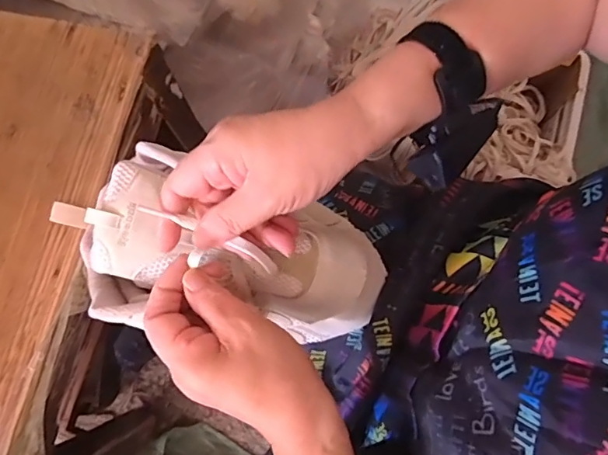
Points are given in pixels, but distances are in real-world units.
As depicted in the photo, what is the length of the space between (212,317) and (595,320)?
0.665 feet

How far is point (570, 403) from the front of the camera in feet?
0.705

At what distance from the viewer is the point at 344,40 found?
87.5cm

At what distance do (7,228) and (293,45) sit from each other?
449 mm

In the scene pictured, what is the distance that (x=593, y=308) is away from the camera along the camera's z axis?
227 millimetres

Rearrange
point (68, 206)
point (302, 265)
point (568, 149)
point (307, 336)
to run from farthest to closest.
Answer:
point (568, 149) > point (307, 336) > point (68, 206) > point (302, 265)

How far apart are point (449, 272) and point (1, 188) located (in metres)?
0.361

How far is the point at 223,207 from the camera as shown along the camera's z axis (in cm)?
29.4

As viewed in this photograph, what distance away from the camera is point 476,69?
0.306 m

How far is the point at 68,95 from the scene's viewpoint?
0.405 metres

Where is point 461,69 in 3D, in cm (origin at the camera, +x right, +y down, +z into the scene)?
(9.8, -9.8, 30.3)

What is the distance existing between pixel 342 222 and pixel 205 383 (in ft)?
0.628

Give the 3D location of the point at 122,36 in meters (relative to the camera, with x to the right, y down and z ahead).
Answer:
(-0.155, -0.163, 0.416)

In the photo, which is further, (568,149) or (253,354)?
(568,149)

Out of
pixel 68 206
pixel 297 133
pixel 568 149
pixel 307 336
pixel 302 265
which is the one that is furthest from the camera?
pixel 568 149

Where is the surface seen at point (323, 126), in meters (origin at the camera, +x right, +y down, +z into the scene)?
(0.011, -0.057, 0.278)

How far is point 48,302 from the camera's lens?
0.371 m

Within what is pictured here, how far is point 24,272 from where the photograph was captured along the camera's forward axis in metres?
0.373

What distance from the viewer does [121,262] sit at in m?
0.348

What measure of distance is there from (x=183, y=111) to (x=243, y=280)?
0.250 metres

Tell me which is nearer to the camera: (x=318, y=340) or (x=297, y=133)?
(x=297, y=133)

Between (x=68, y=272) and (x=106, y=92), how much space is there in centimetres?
15.1

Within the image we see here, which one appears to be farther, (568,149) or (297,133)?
(568,149)
